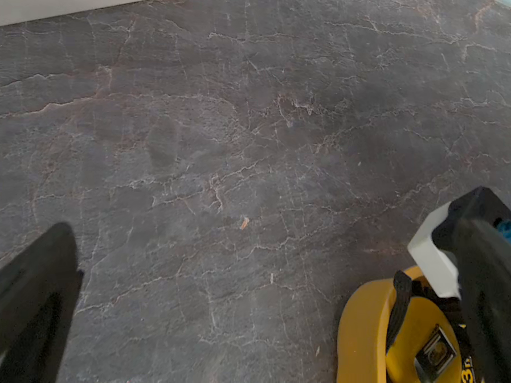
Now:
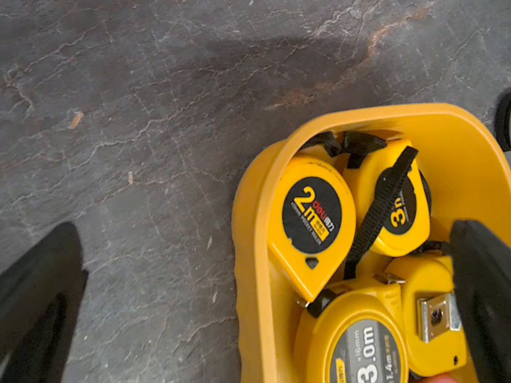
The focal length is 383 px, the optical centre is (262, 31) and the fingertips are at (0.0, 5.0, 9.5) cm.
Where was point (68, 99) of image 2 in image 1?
[242, 207]
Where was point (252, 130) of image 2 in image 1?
[353, 265]
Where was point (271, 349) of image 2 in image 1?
out of view
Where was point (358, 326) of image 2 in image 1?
out of view
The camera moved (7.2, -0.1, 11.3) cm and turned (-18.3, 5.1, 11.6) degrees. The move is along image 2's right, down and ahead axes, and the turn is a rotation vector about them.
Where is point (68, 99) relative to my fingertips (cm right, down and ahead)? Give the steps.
In image 1: (242, 207)
Lens distortion: small
Corrected for the turn = (242, 207) rotated by (18.3, -5.1, -11.6) degrees = (232, 79)
Parallax in x = 232 - 68 = 164 px
Pixels from centre = 232 - 262 = -30 px
Depth = (focal length · move right - pixels from centre · move ahead) / parallax = (383 · 7.2 - (-30) · 11.3) / 164 = (2757.6 - (-339)) / 164 = 3096.6 / 164 = 18.9 cm
Right of the camera ≈ -9.6 cm
Down from the camera ≈ 3.1 cm
Offset = (right, down, depth) - fingertips = (-9.6, 3.1, 18.9) - (0.0, 5.0, 9.5) = (-9.6, -1.9, 9.4) cm
Between the fingers? no
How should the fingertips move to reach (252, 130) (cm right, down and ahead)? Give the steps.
In image 1: (353, 265)
Lens distortion: small
Corrected for the turn = (353, 265) rotated by (18.3, -5.1, -11.6) degrees = (337, 102)
Parallax in x = 337 - 252 = 85 px
Pixels from centre = 337 - 262 = 75 px
Depth = (focal length · move right - pixels from centre · move ahead) / parallax = (383 · 7.2 - 75 · 11.3) / 85 = (2757.6 - 847.5) / 85 = 1910.1 / 85 = 22.5 cm
Right of the camera ≈ -0.6 cm
Down from the camera ≈ 5.4 cm
Offset = (right, down, depth) - fingertips = (-0.6, 5.4, 22.5) - (0.0, 5.0, 9.5) = (-0.6, 0.4, 13.0) cm
Between the fingers? no
